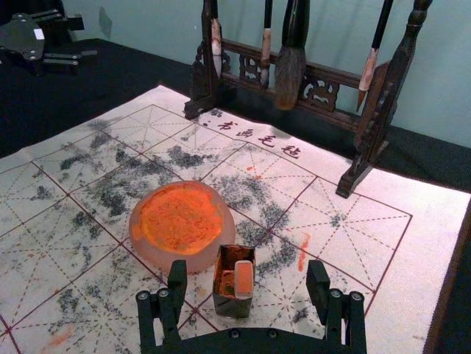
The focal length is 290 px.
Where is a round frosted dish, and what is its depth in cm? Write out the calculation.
Pixel: (182, 220)
Edges: (137, 251), (226, 206)
Apparent size = √((226 - 137)² + (251 - 206)²) = 100 px
Real size ≈ 8.7 cm
Depth = focal length × real size / apparent size = 290 × 8.7 / 100 = 25.2 cm
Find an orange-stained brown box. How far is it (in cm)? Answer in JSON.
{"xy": [229, 306], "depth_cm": 18.9}
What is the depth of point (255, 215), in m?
0.28
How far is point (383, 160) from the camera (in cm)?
32.6
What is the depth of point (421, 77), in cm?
33.1
